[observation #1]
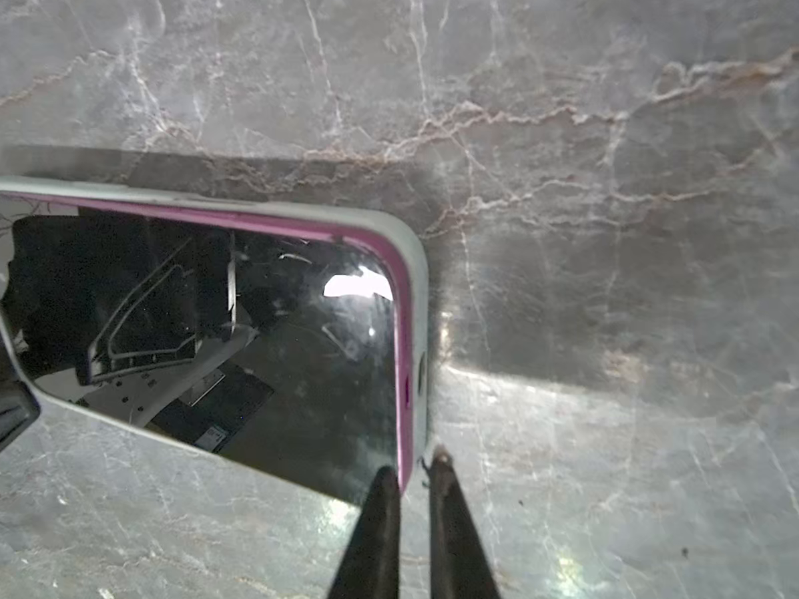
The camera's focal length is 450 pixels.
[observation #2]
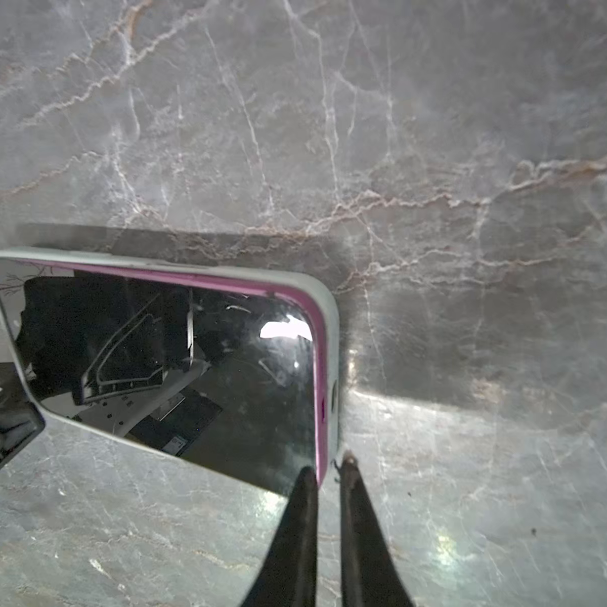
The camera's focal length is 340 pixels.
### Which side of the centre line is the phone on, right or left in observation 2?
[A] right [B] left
B

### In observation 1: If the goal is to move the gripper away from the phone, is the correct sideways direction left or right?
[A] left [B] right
B

